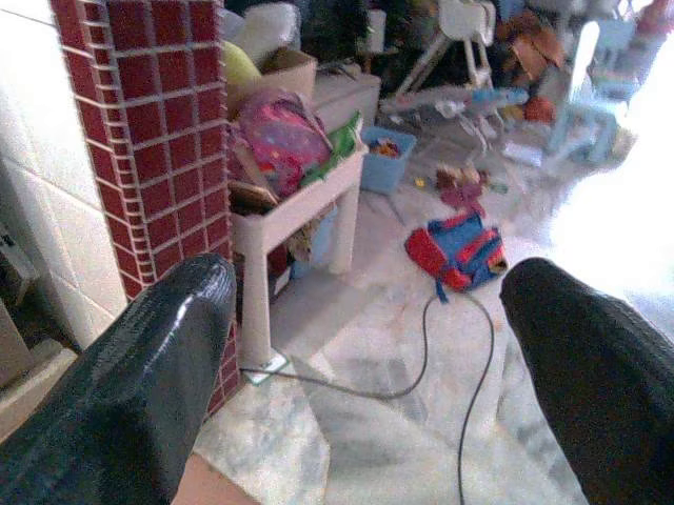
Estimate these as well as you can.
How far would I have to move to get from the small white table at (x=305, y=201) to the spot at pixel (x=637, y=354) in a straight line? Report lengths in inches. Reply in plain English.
Approximately 33.1 inches.
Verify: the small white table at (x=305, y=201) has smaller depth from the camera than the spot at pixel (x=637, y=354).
nope
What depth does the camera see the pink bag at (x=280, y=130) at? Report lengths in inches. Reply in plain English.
It's 34.4 inches away.
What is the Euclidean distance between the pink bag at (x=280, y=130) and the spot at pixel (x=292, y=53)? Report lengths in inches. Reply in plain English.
My estimate is 10.7 inches.
